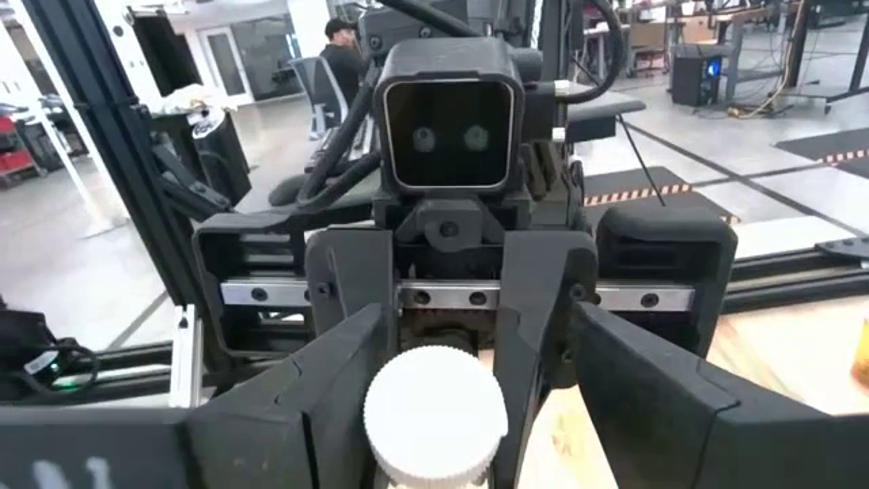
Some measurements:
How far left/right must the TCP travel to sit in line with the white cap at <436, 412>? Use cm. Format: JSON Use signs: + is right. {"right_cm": -1.1}
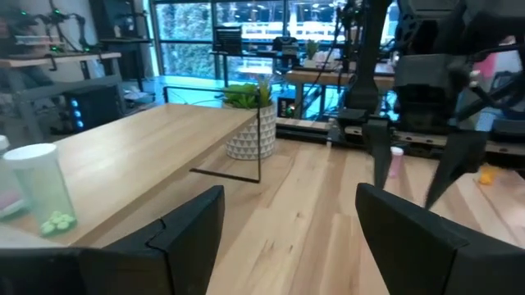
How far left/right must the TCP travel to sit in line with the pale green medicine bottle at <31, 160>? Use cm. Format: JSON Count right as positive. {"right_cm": -15.8}
